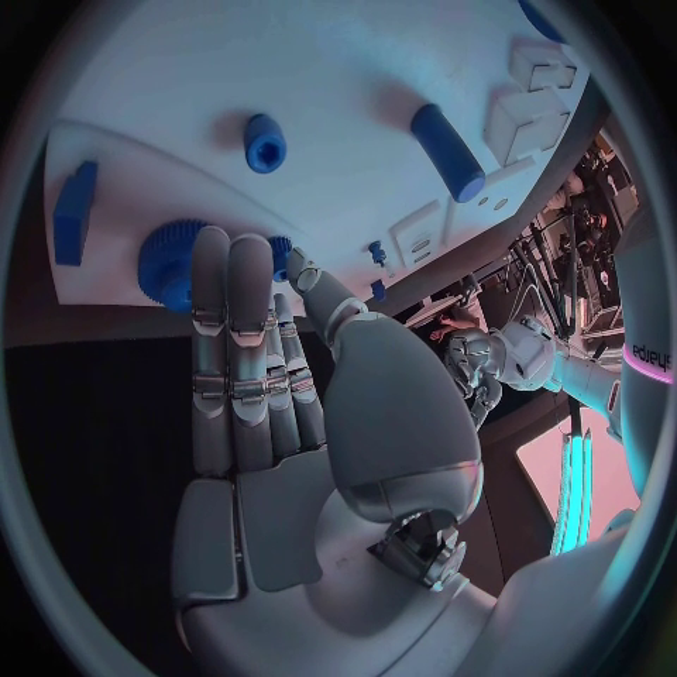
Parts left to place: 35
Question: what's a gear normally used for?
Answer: It transmits rotation and torque between turning parts.

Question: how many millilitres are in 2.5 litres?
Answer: There are 2500 millilitres in 2.5 litres.

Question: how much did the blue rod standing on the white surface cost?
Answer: I can't tell its price from a photo.

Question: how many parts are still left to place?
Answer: There are 35 parts left to place.

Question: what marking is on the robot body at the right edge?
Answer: Dark lettering above a glowing pink stripe.

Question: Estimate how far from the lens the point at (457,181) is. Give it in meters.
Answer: 0.055 meters

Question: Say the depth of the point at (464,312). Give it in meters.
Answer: 1.452 meters

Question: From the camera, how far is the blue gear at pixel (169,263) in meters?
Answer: 0.076 meters

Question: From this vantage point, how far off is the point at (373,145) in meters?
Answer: 0.079 meters

